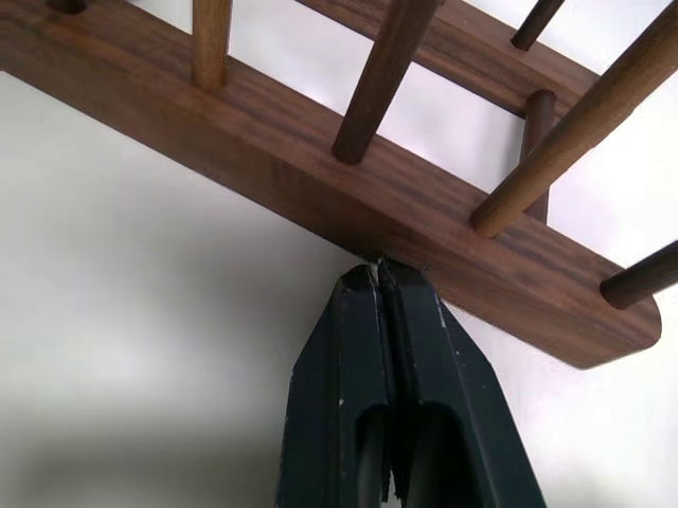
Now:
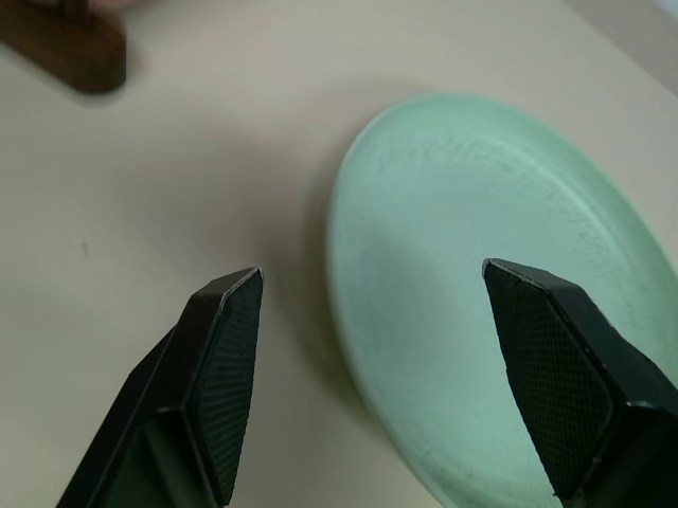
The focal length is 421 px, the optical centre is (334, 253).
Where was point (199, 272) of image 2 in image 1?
out of view
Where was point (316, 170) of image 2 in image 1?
out of view
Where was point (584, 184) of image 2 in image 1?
out of view
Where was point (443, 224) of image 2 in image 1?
out of view
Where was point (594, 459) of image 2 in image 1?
on the gripper
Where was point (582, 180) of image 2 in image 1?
out of view
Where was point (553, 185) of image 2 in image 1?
out of view
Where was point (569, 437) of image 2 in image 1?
on the gripper
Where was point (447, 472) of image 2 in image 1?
out of view
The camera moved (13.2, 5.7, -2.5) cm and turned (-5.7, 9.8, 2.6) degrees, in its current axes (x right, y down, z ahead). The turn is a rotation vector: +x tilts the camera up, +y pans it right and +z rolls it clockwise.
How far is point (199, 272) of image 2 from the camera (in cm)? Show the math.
Same point in image 1: out of view, so can't triangulate
Estimated depth ≈ 14.2 cm
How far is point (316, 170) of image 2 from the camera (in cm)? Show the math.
Same point in image 1: out of view, so can't triangulate
Estimated depth ≈ 18.3 cm
